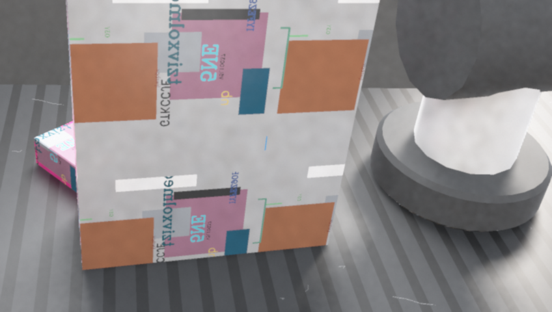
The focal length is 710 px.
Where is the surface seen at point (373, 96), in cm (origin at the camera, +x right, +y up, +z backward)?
(9.5, 5.8, -69.2)

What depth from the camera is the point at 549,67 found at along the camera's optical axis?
48.1 cm

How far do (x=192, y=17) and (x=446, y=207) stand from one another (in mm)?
253

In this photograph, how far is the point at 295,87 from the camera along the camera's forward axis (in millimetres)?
420

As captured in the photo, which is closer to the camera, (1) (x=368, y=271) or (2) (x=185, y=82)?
(2) (x=185, y=82)

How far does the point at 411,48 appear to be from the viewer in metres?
0.53

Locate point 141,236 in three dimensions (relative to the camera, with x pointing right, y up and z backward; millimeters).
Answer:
(-86, -52, -456)

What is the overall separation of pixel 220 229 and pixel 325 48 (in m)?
0.14

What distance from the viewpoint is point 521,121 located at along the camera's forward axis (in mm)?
523

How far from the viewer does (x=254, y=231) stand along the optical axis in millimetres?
480

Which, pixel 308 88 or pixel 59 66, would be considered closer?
pixel 308 88

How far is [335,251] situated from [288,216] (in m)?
0.05

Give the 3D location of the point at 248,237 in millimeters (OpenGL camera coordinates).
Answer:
(-18, -55, -482)

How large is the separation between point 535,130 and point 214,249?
1.176 feet

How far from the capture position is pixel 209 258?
483 millimetres

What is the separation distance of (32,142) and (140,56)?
0.23 m

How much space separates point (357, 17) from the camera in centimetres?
40.3

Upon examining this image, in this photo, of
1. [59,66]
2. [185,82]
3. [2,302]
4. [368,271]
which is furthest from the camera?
[59,66]

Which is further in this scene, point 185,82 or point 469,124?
point 469,124

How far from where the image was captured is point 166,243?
0.47 meters

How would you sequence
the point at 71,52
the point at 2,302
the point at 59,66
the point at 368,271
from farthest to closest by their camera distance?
the point at 59,66, the point at 368,271, the point at 2,302, the point at 71,52

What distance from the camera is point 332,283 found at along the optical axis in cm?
47.7

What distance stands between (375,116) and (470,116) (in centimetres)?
15.4
